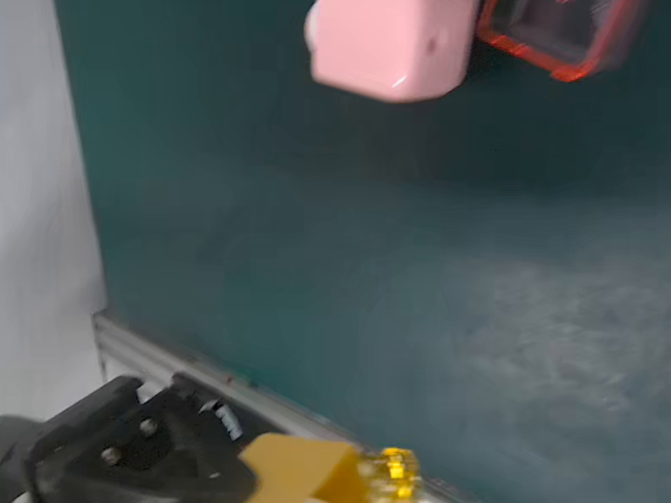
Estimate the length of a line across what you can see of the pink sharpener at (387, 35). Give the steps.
True size ≈ 8.7 cm
Opposite edges: (304, 32), (471, 40)
Apparent size = √((471 − 304)² + (40 − 32)²) = 167 px
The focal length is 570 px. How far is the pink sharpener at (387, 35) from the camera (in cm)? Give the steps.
Distance = focal length × true size / apparent size = 570 × 8.7 / 167 = 29.7 cm
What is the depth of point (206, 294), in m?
0.594
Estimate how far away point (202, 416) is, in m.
0.249
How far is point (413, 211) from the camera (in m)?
0.384
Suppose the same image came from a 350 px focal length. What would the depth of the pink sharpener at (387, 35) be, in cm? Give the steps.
Distance = focal length × true size / apparent size = 350 × 8.7 / 167 = 18.2 cm
